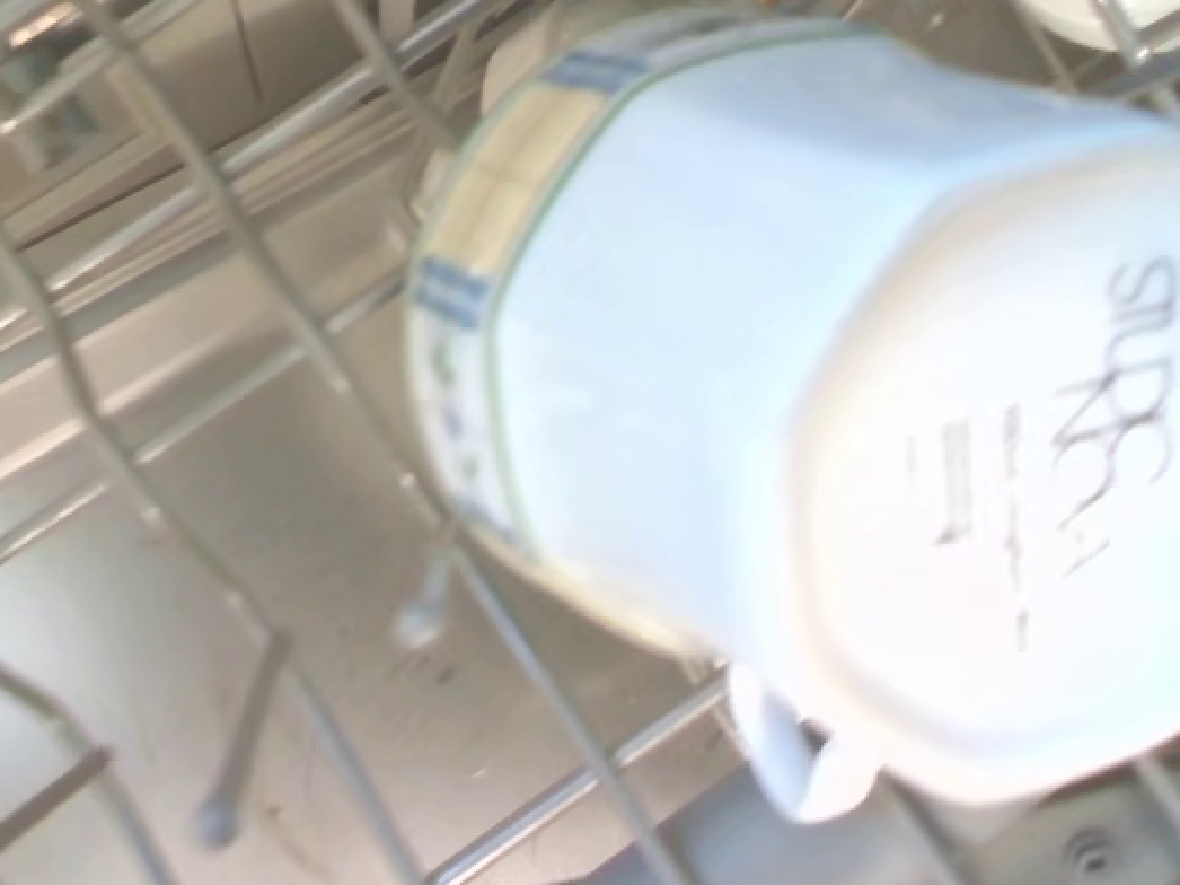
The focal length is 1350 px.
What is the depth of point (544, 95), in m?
0.166
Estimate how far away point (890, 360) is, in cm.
11.3
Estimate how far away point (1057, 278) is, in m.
0.115
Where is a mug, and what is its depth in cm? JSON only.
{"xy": [822, 391], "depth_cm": 11.1}
